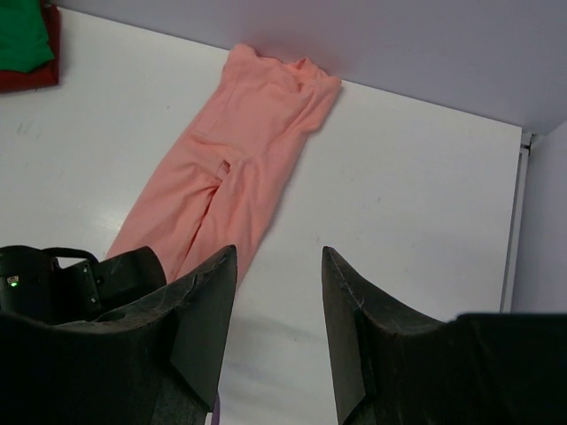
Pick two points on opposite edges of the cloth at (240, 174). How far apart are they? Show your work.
True span: about 19.3 cm
Opposite edges: (176, 140), (279, 195)
Span in the image = sqrt((279 - 176)^2 + (195 - 140)^2) = 117 px
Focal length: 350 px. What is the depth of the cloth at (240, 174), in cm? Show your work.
Distance from the camera = focal length * true span / span in the image = 350 * 19.3 / 117 = 57.7 cm
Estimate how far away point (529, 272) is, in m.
0.54
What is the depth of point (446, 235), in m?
0.55
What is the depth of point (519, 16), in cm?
42.3
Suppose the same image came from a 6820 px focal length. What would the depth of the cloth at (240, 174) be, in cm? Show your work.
Distance from the camera = focal length * true span / span in the image = 6820 * 19.3 / 117 = 1125.0 cm
